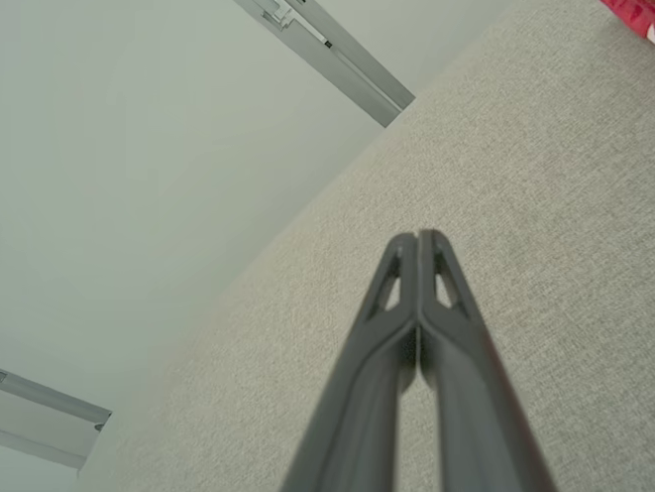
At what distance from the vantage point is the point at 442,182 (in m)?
0.314

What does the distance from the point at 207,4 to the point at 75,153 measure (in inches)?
12.56

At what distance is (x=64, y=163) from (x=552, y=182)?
77.7 cm

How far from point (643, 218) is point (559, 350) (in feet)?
0.215

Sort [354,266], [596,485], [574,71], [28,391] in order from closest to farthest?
[596,485] → [574,71] → [354,266] → [28,391]

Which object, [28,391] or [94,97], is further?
[28,391]

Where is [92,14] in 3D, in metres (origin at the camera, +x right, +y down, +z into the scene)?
(-0.312, -0.308, 0.667)

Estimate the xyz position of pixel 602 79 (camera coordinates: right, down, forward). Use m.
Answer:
(0.149, -0.090, 0.241)

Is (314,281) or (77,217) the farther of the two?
(77,217)

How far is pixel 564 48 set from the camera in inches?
11.19

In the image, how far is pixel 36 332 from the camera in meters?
1.022

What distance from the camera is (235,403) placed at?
0.386m

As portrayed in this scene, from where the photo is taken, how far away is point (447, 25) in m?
0.643

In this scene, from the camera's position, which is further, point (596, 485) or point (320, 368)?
point (320, 368)

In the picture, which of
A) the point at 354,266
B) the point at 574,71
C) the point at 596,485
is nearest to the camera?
the point at 596,485

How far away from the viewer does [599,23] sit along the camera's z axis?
27.0cm

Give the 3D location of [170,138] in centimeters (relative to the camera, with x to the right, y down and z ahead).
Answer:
(-24.0, -16.7, 78.1)

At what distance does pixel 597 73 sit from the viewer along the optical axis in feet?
0.811

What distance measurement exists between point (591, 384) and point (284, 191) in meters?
0.703

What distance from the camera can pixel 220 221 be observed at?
878mm

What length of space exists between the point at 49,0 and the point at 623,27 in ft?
2.290

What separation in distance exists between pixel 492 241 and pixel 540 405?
0.090 meters

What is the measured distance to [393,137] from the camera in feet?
1.384
